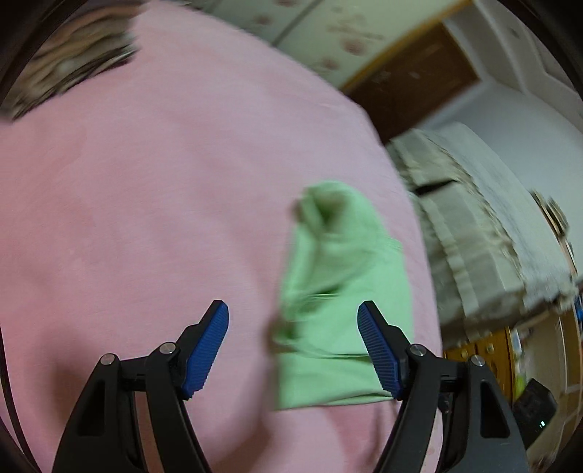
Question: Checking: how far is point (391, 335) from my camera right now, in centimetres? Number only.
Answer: 8.4

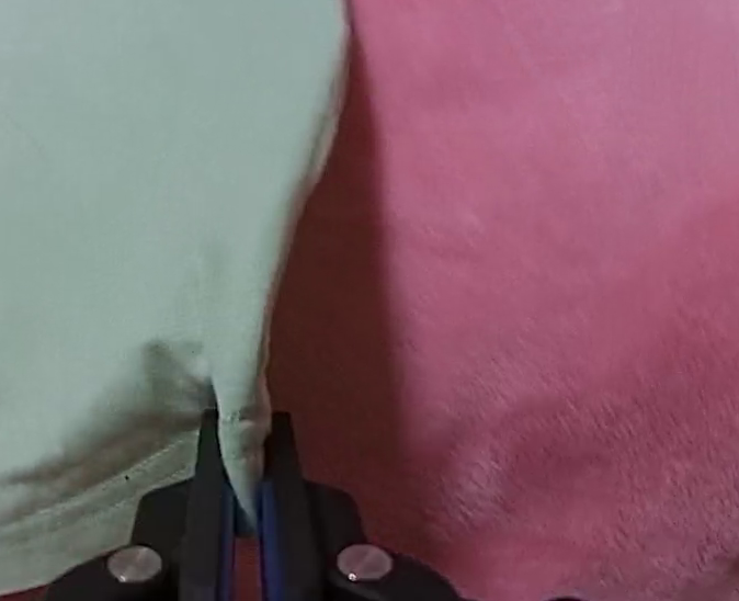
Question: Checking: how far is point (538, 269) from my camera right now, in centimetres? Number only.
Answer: 15.8

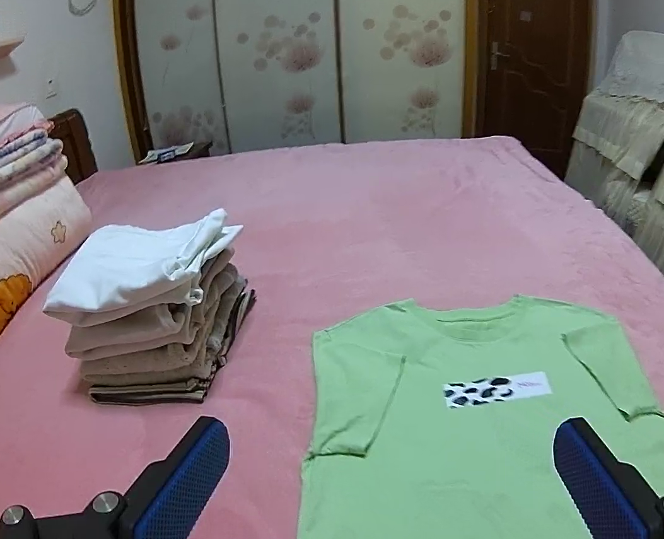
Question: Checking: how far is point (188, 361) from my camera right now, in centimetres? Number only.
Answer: 47.3

